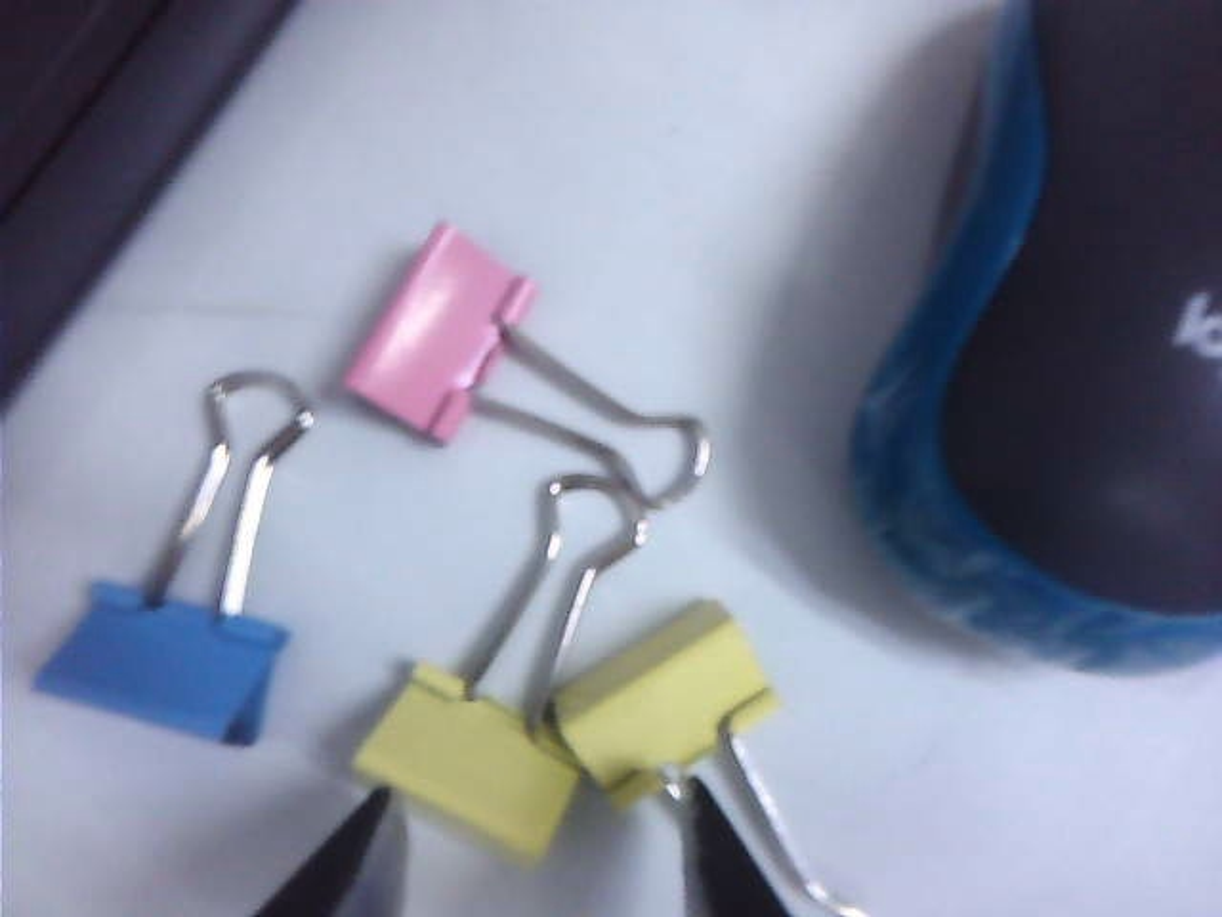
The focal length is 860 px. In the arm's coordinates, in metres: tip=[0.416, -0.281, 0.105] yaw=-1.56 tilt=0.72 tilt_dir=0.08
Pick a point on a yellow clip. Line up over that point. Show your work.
Yellow clip: at (652, 707)
Where the gripper would land: (561, 786)
Gap right in the image ≈ 0.011 m
Gap up in the image ≈ 0.010 m
Image right, in the arm's axes = (cos(yaw), sin(yaw)) = (cos(-1.56), sin(-1.56)) = (0.011, -1.000)
Image up, in the arm's axes = (-sin(yaw), cos(yaw)) = (1.000, 0.011)
Move = gap right * image right + gap up * image up = 0.011 * (0.011, -1.000) + 0.010 * (1.000, 0.011) = (0.010, -0.011) m
Goal = tip + move = (0.416, -0.281) + (0.010, -0.011) = (0.426, -0.292) m
Distance to move = sqrt(0.010^2 + (-0.011)^2) = 0.015 m
Lined up already (within 0.02 m)? 0.015 < 0.02, so yes
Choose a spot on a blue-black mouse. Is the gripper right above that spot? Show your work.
Blue-black mouse: at (1037, 434)
Where the gripper would land: (561, 786)
Gap right in the image ≈ 0.052 m
Gap up in the image ≈ 0.039 m
Image right, in the arm's axes = (cos(yaw), sin(yaw)) = (cos(-1.56), sin(-1.56)) = (0.011, -1.000)
Image up, in the arm's axes = (-sin(yaw), cos(yaw)) = (1.000, 0.011)
Move = gap right * image right + gap up * image up = 0.052 * (0.011, -1.000) + 0.039 * (1.000, 0.011) = (0.040, -0.052) m
Goal = tip + move = (0.416, -0.281) + (0.040, -0.052) = (0.456, -0.333) m
Distance to move = sqrt(0.040^2 + (-0.052)^2) = 0.066 m
Lined up (within 0.02 m)? 0.066 >= 0.02, so no
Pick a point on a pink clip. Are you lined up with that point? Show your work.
Pink clip: at (434, 344)
Where the gripper would land: (561, 786)
Gap right in the image ≈ -0.018 m
Gap up in the image ≈ 0.056 m
Image right, in the arm's axes = (cos(yaw), sin(yaw)) = (cos(-1.56), sin(-1.56)) = (0.011, -1.000)
Image up, in the arm's axes = (-sin(yaw), cos(yaw)) = (1.000, 0.011)
Move = gap right * image right + gap up * image up = -0.018 * (0.011, -1.000) + 0.056 * (1.000, 0.011) = (0.056, 0.019) m
Goal = tip + move = (0.416, -0.281) + (0.056, 0.019) = (0.472, -0.262) m
Distance to move = sqrt(0.056^2 + 0.019^2) = 0.059 m
Lined up (within 0.02 m)? 0.059 >= 0.02, so no
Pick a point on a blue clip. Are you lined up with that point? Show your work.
Blue clip: at (149, 658)
Where the gripper would land: (561, 786)
Gap right in the image ≈ -0.052 m
Gap up in the image ≈ 0.015 m
Image right, in the arm's axes = (cos(yaw), sin(yaw)) = (cos(-1.56), sin(-1.56)) = (0.011, -1.000)
Image up, in the arm's axes = (-sin(yaw), cos(yaw)) = (1.000, 0.011)
Move = gap right * image right + gap up * image up = -0.052 * (0.011, -1.000) + 0.015 * (1.000, 0.011) = (0.014, 0.052) m
Goal = tip + move = (0.416, -0.281) + (0.014, 0.052) = (0.430, -0.229) m
Distance to move = sqrt(0.014^2 + 0.052^2) = 0.054 m
Lined up (within 0.02 m)? 0.054 >= 0.02, so no
